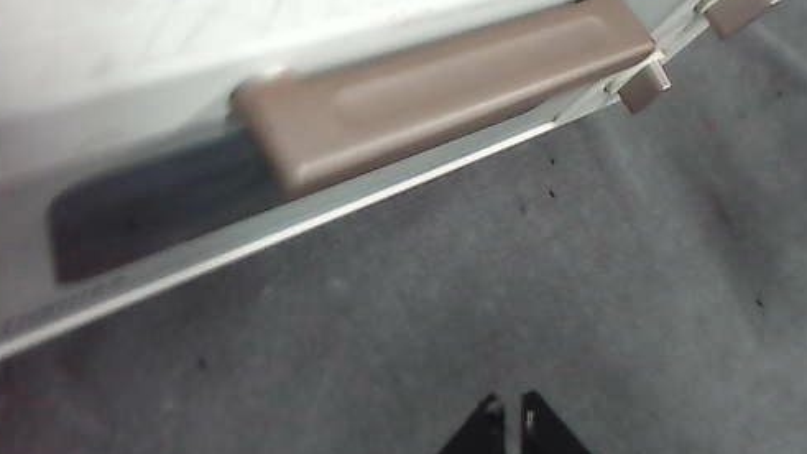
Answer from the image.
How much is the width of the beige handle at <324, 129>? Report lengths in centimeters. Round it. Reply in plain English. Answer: The beige handle at <324, 129> measures 3 centimeters across.
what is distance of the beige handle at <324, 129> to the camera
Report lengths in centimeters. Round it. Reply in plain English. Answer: In camera coordinates, the beige handle at <324, 129> has a depth of 18 centimeters.
